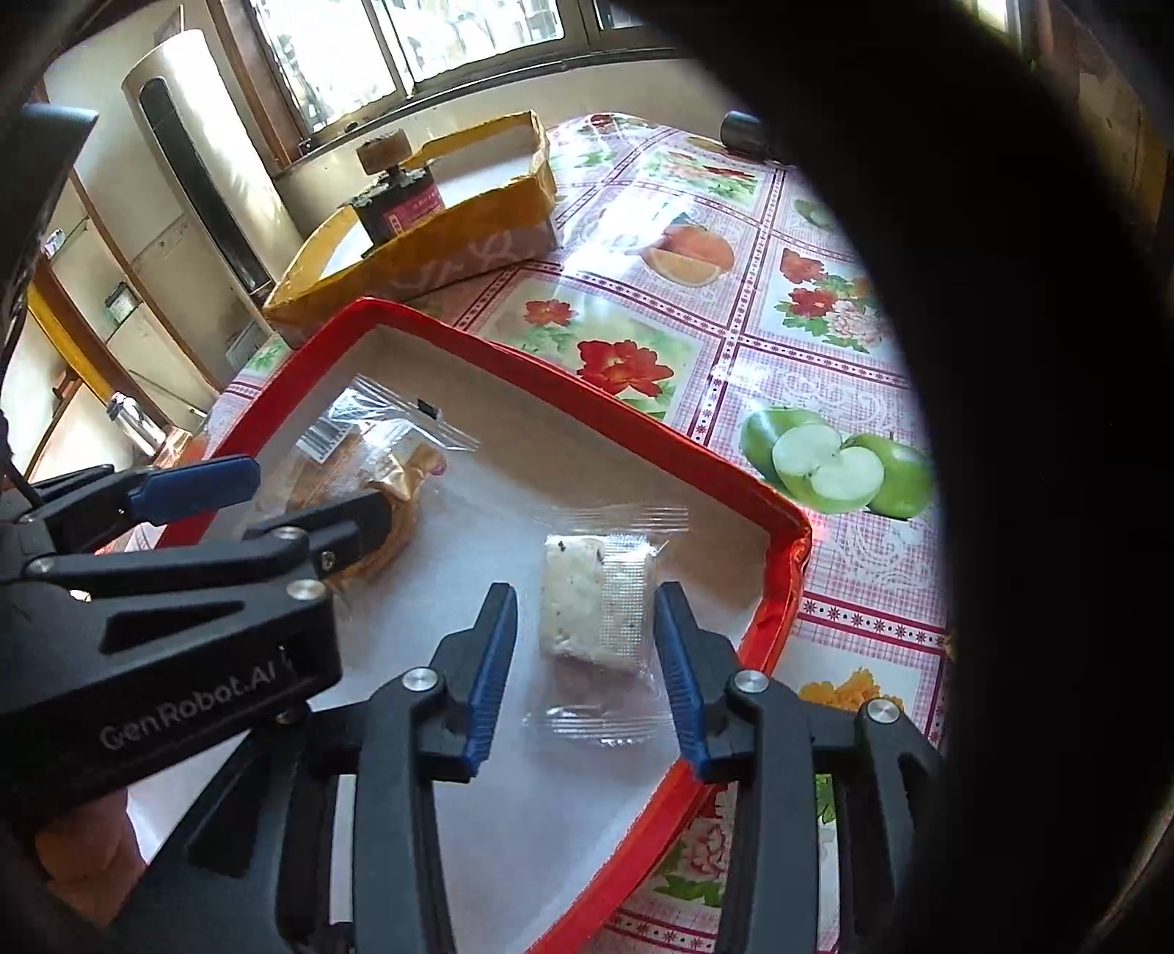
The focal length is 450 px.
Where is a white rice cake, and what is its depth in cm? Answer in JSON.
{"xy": [596, 581], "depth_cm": 11.5}
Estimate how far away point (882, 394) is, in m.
0.170
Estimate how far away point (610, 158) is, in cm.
30.0
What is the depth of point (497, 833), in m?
0.101
